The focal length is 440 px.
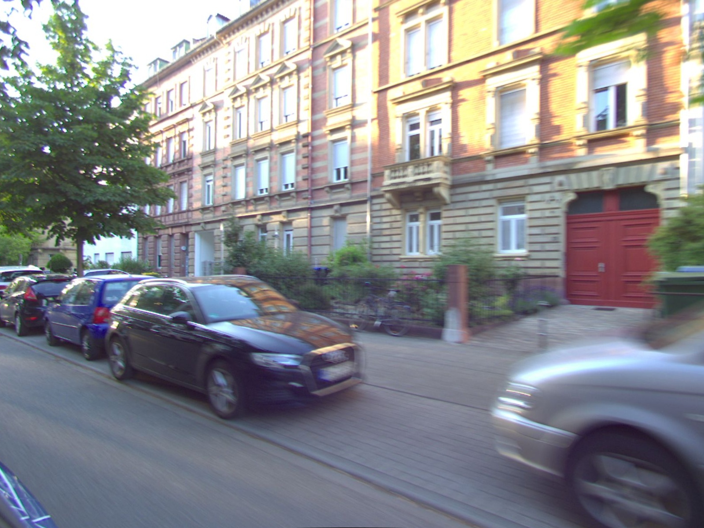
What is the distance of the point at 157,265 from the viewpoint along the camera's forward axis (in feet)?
109

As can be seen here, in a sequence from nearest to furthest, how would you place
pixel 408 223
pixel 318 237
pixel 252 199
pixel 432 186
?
pixel 432 186 → pixel 408 223 → pixel 318 237 → pixel 252 199

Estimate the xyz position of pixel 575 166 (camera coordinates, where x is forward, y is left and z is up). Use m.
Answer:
(13.53, -6.91, 2.91)

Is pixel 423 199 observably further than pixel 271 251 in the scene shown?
Yes

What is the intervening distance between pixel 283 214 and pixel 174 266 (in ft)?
40.4

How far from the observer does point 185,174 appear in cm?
2974

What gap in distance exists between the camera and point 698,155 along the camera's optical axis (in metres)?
11.7

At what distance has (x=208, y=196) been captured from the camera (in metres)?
28.9

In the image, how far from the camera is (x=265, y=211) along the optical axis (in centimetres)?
2386

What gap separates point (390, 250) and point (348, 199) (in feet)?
10.9

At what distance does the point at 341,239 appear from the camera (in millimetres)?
20719

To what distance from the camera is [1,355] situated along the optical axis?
8.49 metres

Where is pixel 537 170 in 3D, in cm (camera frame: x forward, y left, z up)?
(1432, -606, 296)

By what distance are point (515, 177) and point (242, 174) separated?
1625 cm

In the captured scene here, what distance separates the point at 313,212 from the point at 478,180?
8.71m

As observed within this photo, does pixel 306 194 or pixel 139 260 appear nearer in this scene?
pixel 306 194

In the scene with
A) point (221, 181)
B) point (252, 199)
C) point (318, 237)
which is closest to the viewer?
point (318, 237)

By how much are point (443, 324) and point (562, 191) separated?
7662 millimetres

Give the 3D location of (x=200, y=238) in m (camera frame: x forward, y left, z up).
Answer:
(29.70, 10.25, 1.68)

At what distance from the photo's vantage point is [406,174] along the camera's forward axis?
55.8 feet

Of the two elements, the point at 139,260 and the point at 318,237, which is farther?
the point at 139,260

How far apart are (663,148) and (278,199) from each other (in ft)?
54.6

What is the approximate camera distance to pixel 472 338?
9.07m
